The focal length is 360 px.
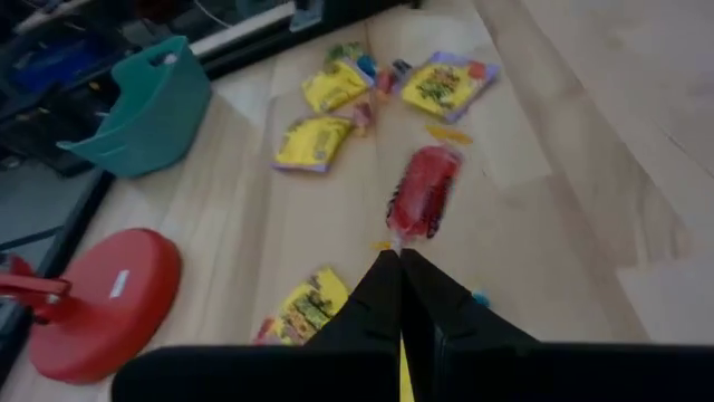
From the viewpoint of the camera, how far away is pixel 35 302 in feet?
0.961

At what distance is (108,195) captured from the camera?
19.20 inches

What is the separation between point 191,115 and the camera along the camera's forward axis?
49.0 cm

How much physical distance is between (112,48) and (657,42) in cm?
333.8

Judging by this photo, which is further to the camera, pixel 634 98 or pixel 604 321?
pixel 634 98

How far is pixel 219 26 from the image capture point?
9.705ft

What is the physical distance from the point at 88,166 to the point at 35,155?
1.127 feet

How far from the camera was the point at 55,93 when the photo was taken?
85.50 inches

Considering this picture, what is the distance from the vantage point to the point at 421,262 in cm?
9.3

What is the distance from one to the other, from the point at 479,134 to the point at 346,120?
0.451ft

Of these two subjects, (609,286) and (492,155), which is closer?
(609,286)

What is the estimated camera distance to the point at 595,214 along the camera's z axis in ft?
0.769

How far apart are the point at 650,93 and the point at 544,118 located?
0.075 meters

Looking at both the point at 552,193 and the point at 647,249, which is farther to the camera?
the point at 552,193

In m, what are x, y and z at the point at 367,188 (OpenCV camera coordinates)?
(0.007, -0.014, 0.322)

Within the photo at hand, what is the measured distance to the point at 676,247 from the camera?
8.14 inches

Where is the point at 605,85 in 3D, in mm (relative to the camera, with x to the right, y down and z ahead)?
(202, -97, 293)
